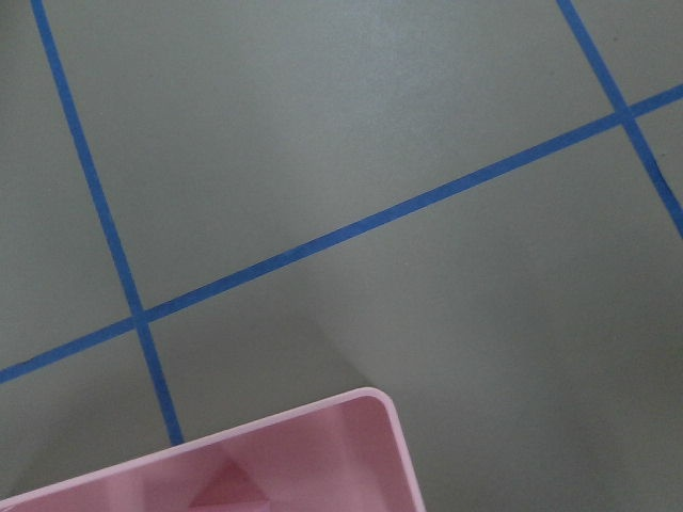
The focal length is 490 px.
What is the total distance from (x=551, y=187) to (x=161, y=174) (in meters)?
0.302

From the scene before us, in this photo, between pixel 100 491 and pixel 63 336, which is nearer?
pixel 100 491

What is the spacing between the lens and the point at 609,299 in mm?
351

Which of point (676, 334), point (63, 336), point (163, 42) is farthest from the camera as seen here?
point (163, 42)

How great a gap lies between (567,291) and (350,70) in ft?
0.774

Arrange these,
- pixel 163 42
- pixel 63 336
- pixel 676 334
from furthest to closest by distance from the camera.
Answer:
pixel 163 42, pixel 63 336, pixel 676 334

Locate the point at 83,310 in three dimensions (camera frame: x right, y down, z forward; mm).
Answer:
(-203, 45, 386)

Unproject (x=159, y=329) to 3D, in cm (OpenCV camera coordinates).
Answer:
(-14.0, 5.8, 37.8)

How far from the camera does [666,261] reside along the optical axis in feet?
1.151

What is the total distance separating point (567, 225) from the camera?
1.183ft

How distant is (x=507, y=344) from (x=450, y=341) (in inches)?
1.57

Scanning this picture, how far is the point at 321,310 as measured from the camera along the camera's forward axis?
1.209ft

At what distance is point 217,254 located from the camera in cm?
38.2

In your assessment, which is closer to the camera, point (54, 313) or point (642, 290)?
point (642, 290)

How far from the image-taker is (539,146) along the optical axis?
370 mm

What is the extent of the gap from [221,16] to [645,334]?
41.0 centimetres

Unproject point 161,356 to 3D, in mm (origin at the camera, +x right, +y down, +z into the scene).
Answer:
(-137, 78, 375)

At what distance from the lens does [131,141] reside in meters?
0.403

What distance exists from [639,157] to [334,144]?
227mm

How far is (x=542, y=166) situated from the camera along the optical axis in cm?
36.8

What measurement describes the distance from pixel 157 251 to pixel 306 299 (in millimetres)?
125

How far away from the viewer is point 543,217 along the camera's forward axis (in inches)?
14.29

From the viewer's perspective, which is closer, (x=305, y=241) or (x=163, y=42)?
(x=305, y=241)
